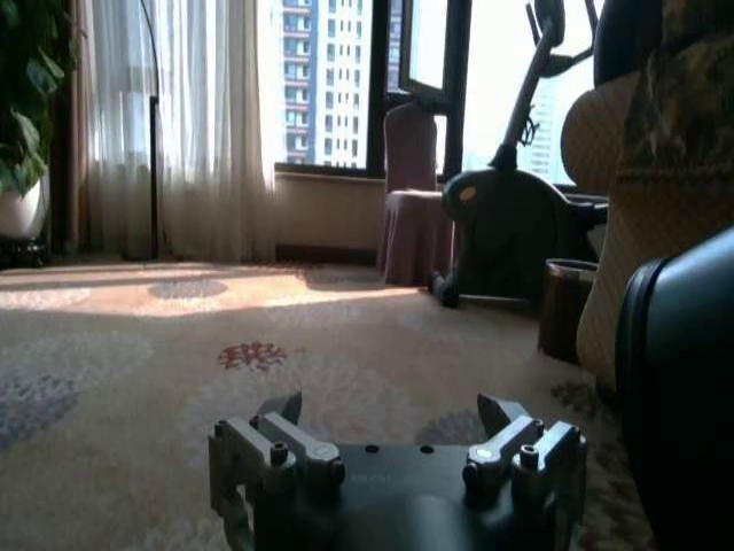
The direct distance between the small brown basket at x=565, y=308 and the point at x=99, y=26 works out to 2.99 m.
The camera is separated from the small brown basket at x=565, y=308 by 1.28 m.
The point at x=357, y=133 lies at roughly 2.82 m from the camera.
Between the point at x=523, y=348 and the point at x=383, y=28, the more distant from the lens is the point at x=383, y=28.
The image puts the point at x=345, y=327 at a depth of 1.45 m.
In the depth comparison of the point at x=571, y=385 and the point at x=99, y=26, the closer one is the point at x=571, y=385.
